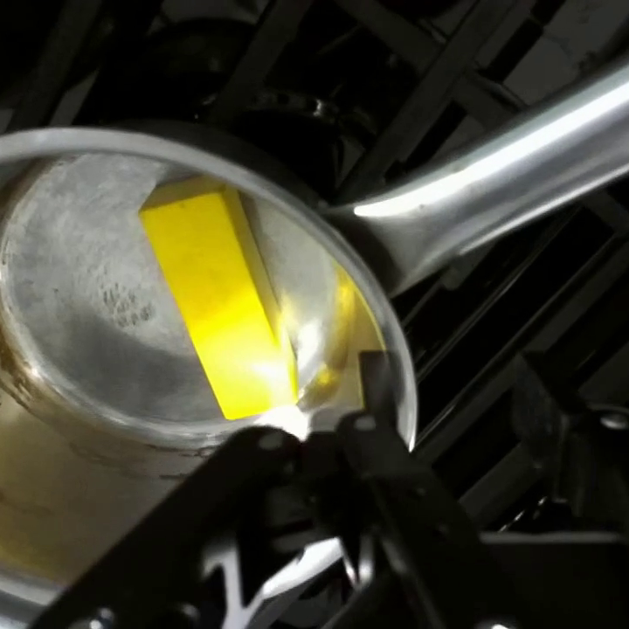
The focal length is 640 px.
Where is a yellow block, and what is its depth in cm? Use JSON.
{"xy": [220, 301], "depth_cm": 20.7}
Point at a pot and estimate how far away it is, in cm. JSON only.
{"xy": [64, 253], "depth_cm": 22.1}
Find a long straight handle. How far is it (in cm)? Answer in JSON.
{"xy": [578, 130], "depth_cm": 13.6}
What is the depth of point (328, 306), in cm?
22.9
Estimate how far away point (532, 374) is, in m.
0.16
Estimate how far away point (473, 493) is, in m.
0.31
